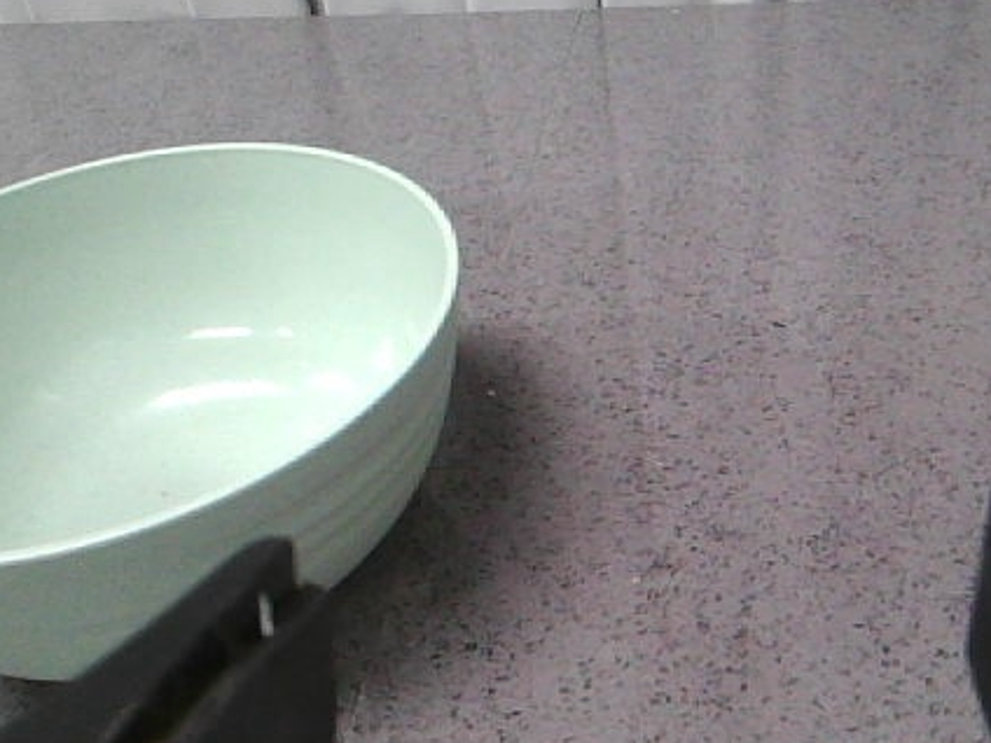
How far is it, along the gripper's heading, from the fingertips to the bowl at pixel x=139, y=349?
28.9 cm

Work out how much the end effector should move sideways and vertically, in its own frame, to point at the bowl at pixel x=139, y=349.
left by 18.1 cm; down by 9.5 cm

